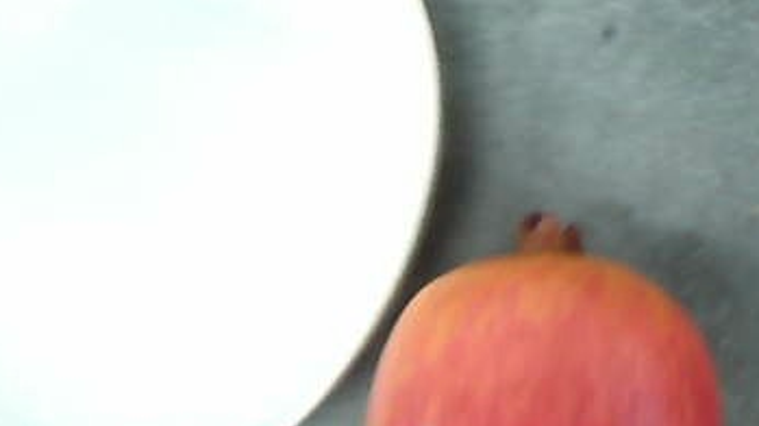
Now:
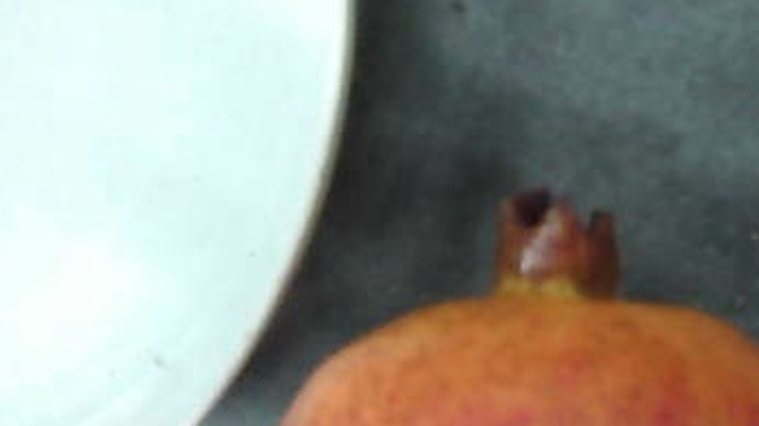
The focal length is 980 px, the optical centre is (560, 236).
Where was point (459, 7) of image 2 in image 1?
[501, 143]
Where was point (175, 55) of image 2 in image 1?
[336, 180]
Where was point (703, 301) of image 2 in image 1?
hidden
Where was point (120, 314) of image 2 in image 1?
[295, 334]
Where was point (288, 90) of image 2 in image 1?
[401, 187]
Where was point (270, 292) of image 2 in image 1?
[388, 295]
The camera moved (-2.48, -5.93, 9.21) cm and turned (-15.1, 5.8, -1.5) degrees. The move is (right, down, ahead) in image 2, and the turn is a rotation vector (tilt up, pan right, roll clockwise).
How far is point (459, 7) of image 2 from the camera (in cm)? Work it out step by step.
Match in image 1: (501, 143)
Lens distortion: small
Corrected for the turn = (501, 143) rotated by (15.1, -5.8, 1.5) degrees = (399, -137)
Disparity in y = -137 − 7 = -144 px
Pixels from centre = -137 − 236 = -373 px
Depth = (focal length × move down − pixels from centre × move ahead) ÷ disparity = (980 × (-5.93) − (-373) × 9.21) ÷ (-144) = (-5811.4 − (-3435.33)) ÷ (-144) = -2376.07 ÷ (-144) = 16.5 cm
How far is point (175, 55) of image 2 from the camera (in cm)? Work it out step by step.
Match in image 1: (336, 180)
Lens distortion: small
Corrected for the turn = (336, 180) rotated by (15.1, -5.8, 1.5) degrees = (218, -103)
Disparity in y = -103 − 55 = -158 px
Pixels from centre = -103 − 236 = -339 px
Depth = (focal length × move down − pixels from centre × move ahead) ÷ disparity = (980 × (-5.93) − (-339) × 9.21) ÷ (-158) = (-5811.4 − (-3122.19)) ÷ (-158) = -2689.21 ÷ (-158) = 17.0 cm
